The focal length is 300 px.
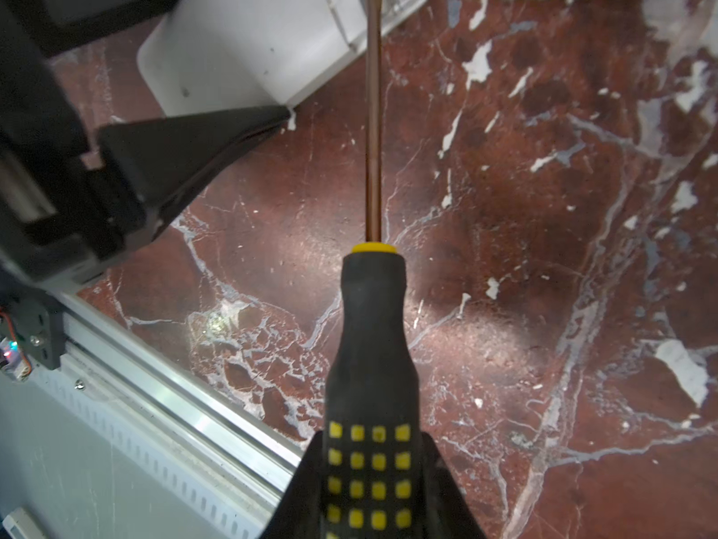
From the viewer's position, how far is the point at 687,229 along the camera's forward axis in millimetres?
101

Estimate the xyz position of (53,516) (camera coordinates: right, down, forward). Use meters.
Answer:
(-0.410, 0.312, 0.417)

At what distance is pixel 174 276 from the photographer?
206mm

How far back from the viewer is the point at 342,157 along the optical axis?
0.141 metres

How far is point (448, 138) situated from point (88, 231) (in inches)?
4.85

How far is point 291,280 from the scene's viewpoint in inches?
6.70

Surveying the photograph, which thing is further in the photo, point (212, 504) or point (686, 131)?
point (212, 504)

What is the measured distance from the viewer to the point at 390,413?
70 mm

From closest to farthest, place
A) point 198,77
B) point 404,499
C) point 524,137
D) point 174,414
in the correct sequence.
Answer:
point 404,499 < point 524,137 < point 198,77 < point 174,414

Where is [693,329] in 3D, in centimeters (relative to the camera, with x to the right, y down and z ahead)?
(12.3, 2.1, 10.8)

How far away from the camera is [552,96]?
10.6cm

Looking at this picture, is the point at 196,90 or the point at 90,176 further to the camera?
the point at 196,90

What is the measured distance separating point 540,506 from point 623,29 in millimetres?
191

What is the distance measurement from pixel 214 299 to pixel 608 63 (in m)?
0.216

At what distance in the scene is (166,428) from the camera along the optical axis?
0.836 ft

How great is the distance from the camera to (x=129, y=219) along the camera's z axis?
0.313 ft

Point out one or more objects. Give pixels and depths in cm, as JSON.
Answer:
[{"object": "screwdriver", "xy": [370, 336], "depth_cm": 7.7}, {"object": "held remote", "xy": [251, 50], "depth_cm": 12.3}]

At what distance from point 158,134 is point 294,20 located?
6.7 cm
